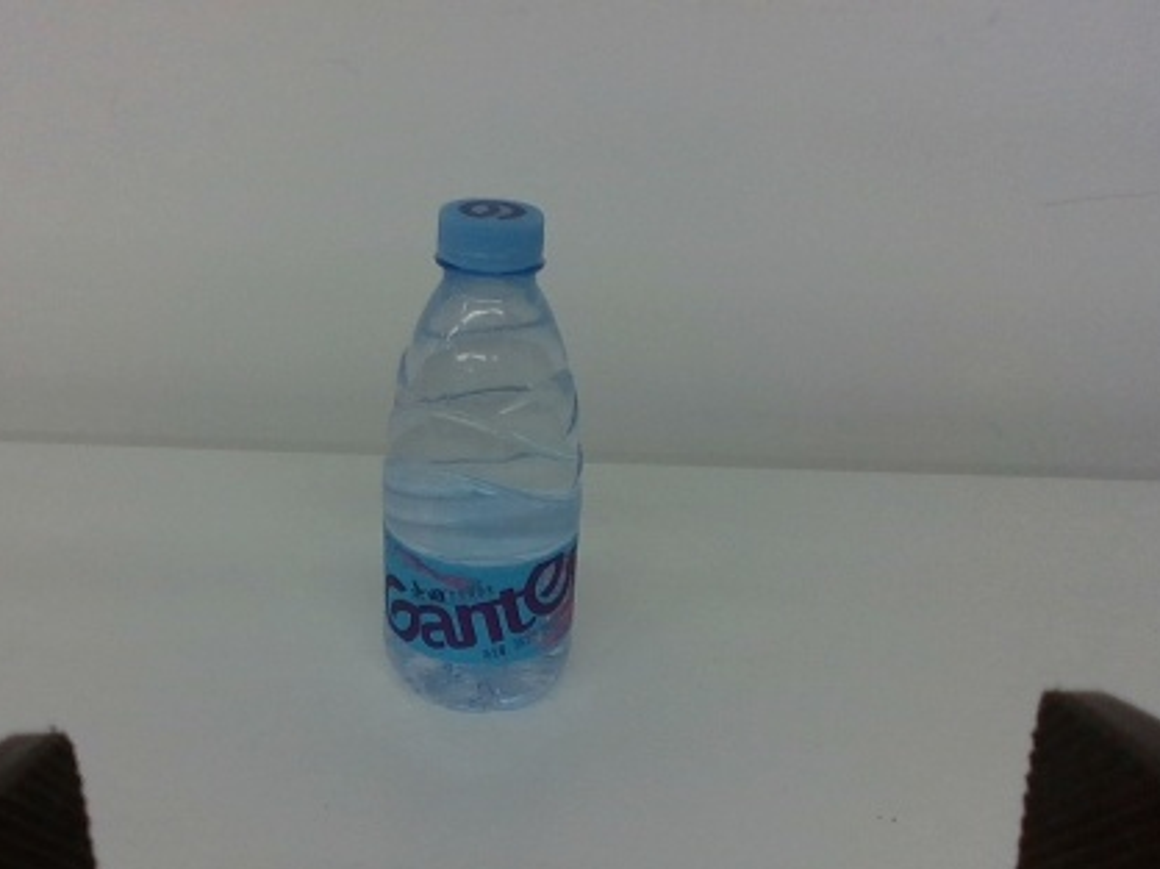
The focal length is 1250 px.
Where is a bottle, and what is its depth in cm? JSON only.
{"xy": [487, 445], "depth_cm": 38.8}
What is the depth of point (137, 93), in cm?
58.0
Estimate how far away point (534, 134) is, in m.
0.592
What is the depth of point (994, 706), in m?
0.465
